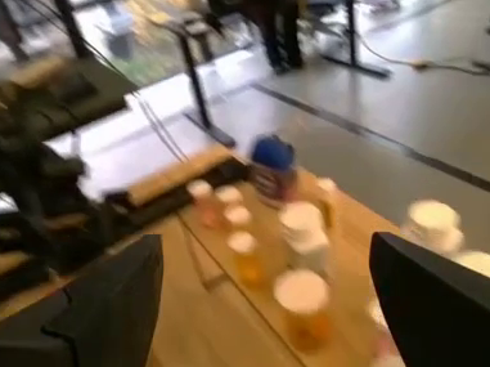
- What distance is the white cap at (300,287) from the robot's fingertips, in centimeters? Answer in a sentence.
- It's 27.8 cm.
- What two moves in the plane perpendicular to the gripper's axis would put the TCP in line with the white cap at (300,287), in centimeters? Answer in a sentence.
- It's 4.9 cm to the right and 16.7 cm down.
